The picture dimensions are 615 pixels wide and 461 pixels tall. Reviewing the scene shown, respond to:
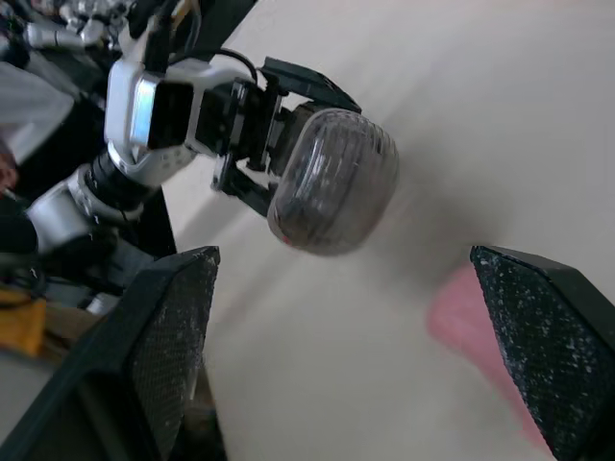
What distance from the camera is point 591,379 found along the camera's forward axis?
0.198 feet

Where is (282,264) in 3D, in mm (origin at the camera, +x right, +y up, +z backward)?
(-23, -28, -320)

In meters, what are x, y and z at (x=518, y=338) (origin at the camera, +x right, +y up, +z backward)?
(0.046, -0.023, -0.081)

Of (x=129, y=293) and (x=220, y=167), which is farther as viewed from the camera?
(x=220, y=167)

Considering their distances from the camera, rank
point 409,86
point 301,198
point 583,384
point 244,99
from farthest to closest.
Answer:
point 409,86
point 244,99
point 301,198
point 583,384

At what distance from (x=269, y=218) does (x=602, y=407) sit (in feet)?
0.438

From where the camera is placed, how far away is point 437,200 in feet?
0.819

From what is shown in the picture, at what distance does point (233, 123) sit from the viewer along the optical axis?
0.228 m

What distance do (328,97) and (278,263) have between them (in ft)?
0.494

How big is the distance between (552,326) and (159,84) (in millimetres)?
207

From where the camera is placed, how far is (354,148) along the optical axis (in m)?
0.155

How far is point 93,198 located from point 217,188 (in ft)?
0.487

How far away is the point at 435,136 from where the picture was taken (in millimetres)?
276

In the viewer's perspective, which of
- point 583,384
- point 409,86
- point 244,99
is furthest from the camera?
point 409,86

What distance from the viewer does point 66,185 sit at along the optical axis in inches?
14.34

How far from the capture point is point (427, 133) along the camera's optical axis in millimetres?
283

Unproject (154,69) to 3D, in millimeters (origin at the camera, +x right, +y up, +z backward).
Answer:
(-86, 90, -205)

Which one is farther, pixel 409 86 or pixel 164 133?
pixel 409 86

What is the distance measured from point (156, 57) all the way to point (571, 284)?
21.7 centimetres

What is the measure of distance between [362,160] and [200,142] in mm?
121

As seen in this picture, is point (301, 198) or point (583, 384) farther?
point (301, 198)

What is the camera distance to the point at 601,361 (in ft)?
0.198

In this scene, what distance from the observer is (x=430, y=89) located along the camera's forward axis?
30.3cm
